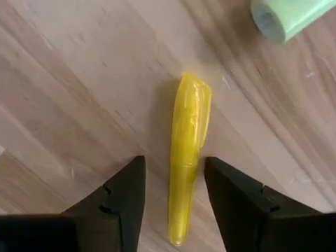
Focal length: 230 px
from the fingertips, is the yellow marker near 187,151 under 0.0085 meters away nope
